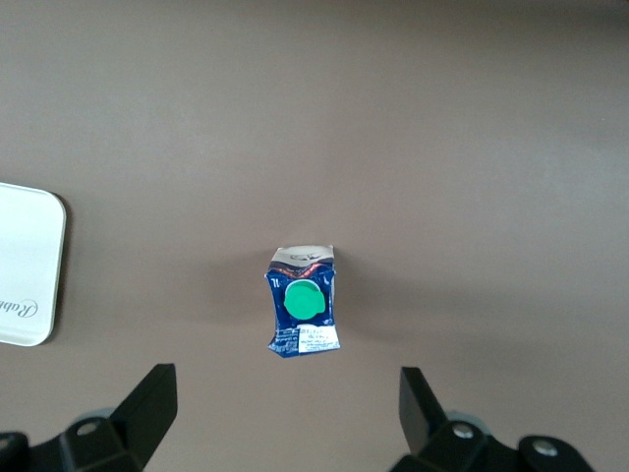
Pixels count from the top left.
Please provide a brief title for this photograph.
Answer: Small Packet Before a Robotic Gripper
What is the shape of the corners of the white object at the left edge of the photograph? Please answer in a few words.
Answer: Rounded corners
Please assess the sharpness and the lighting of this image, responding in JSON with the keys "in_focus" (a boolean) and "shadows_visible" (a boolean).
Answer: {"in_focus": true, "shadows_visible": true}
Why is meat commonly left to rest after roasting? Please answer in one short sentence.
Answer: Resting helps the meat retain its juices when it is carved.
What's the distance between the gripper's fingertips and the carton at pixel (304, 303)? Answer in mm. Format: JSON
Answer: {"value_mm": 166}
